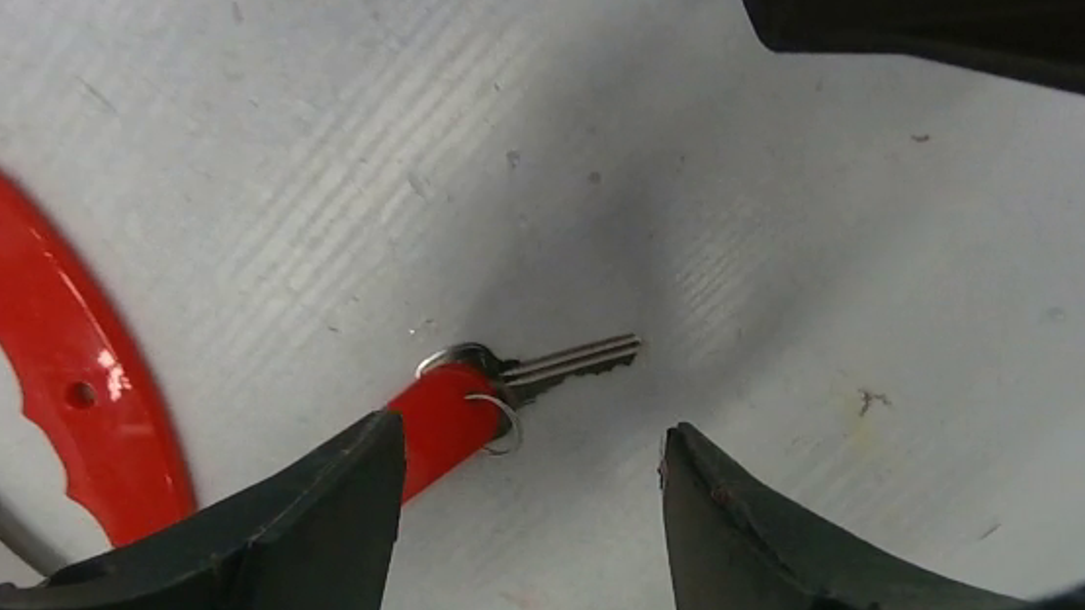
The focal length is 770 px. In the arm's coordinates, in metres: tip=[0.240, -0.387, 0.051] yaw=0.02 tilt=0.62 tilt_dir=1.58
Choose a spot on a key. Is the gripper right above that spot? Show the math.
Key: at (458, 411)
Where the gripper would land: (535, 381)
Gap right in the picture ≈ -0.017 m
Gap up in the picture ≈ -0.006 m
Picture right, in the arm's axes = (cos(yaw), sin(yaw)) = (cos(0.02), sin(0.02)) = (1.000, 0.020)
Picture up, in the arm's axes = (-sin(yaw), cos(yaw)) = (-0.020, 1.000)
Move = gap right · picture right + gap up · picture up = -0.017 · (1.000, 0.020) + (-0.006) · (-0.020, 1.000) = (-0.017, -0.006) m
Target = tip + move = (0.240, -0.387) + (-0.017, -0.006) = (0.223, -0.393) m
Distance to move = √((-0.017)² + (-0.006)²) = 0.018 m
Lined up (within 0.02 m)? 0.018 < 0.02, so yes
